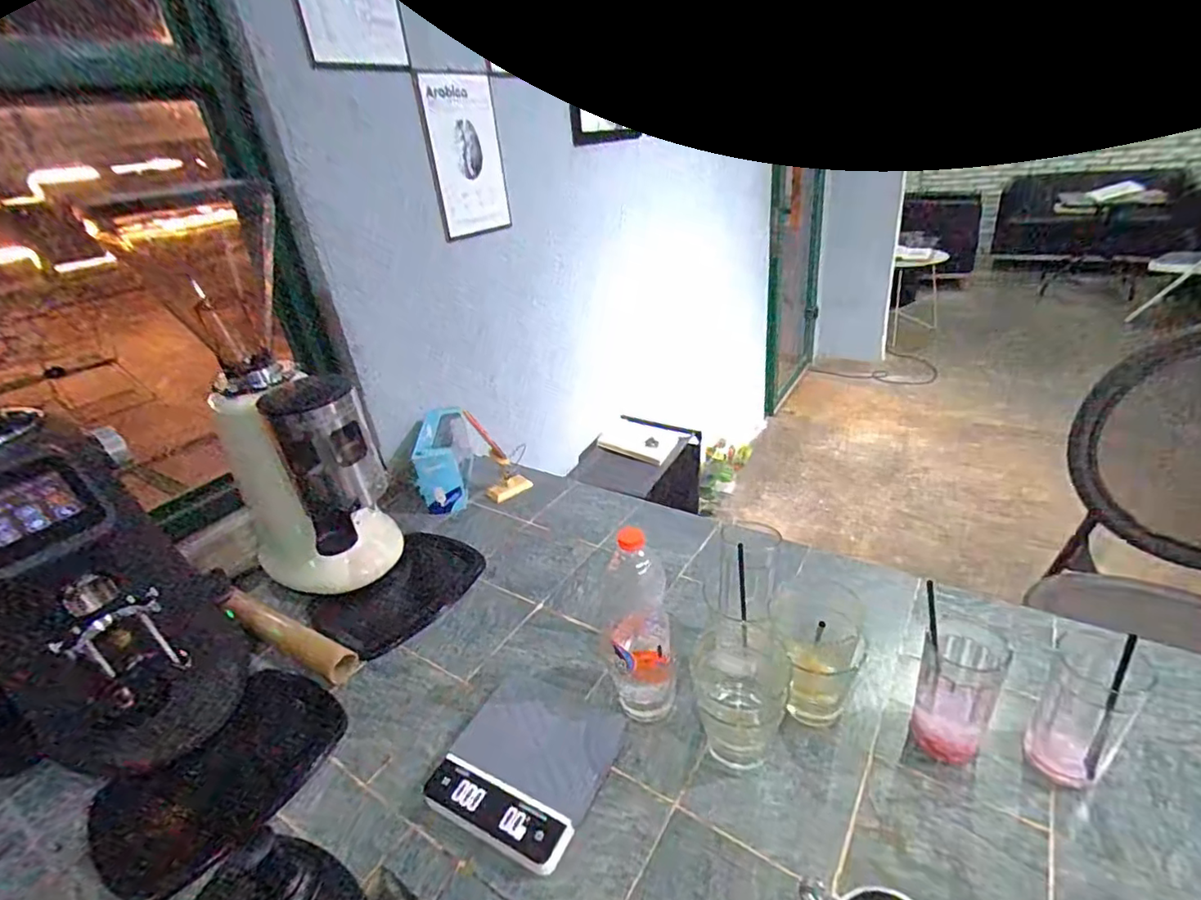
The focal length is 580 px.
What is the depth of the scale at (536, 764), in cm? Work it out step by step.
Edge pixels: (569, 692), (485, 843)
Actual size: about 18.4 cm
Apparent size = sqrt((569 - 485)^2 + (843 - 692)^2) = 173 px
Depth = focal length * actual size / apparent size = 580 * 18.4 / 173 = 61.7 cm
